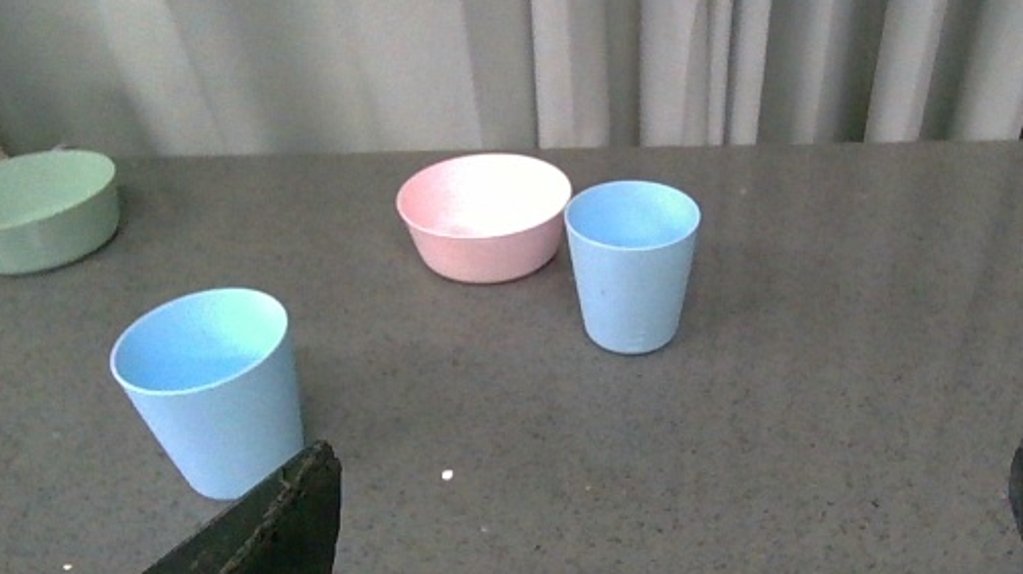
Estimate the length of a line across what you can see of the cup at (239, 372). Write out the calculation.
True span ≈ 7.0 cm
Opposite edges: (154, 431), (288, 339)
Span in pixels = √((288 − 154)² + (431 − 339)²) = 163 px
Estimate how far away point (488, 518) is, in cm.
38.4
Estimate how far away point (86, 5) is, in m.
0.657
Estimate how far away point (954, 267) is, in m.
0.564
